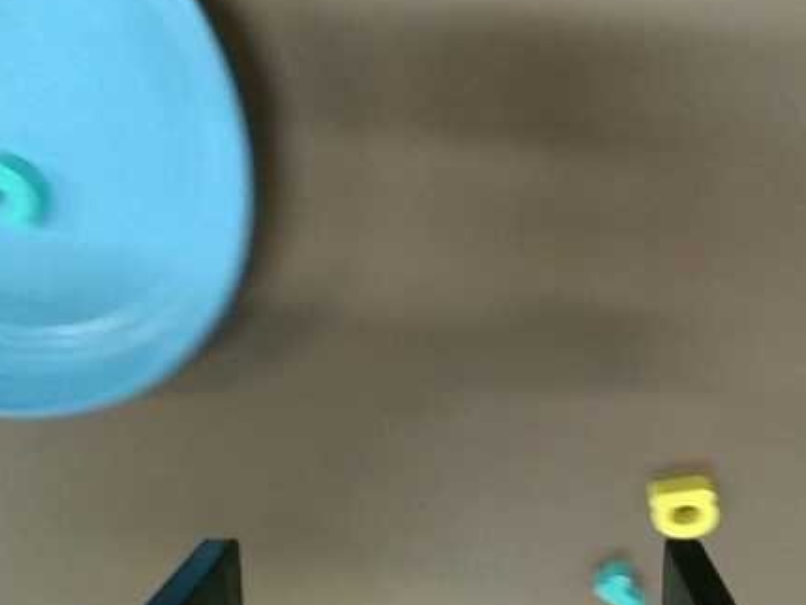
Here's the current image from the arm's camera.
if the hand moves 0.2 m straight ahead, does it still fall short of the blue plate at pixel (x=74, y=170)
Reply YES or NO. Answer: NO.
How far should you strafe to line up with the blue plate? No need to be exact. Answer: 0.13 m left.
